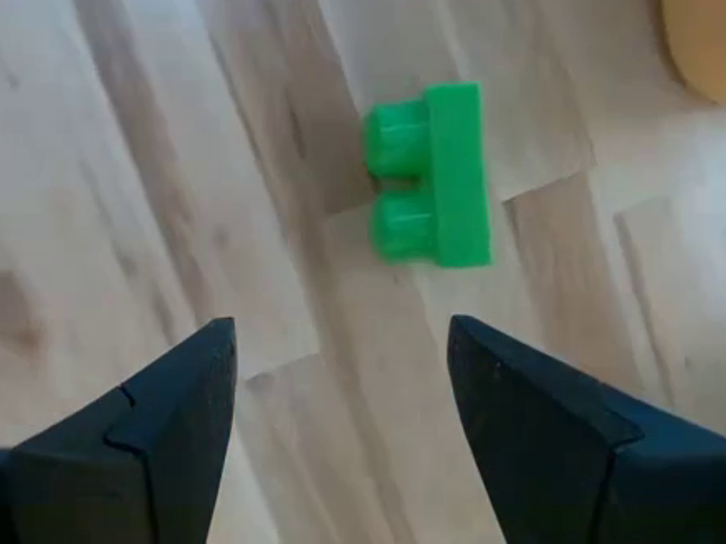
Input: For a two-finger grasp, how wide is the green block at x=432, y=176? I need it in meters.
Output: roughly 0.040 m
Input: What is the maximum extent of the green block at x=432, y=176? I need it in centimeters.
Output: roughly 5.8 cm
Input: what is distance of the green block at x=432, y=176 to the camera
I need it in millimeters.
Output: roughly 186 mm
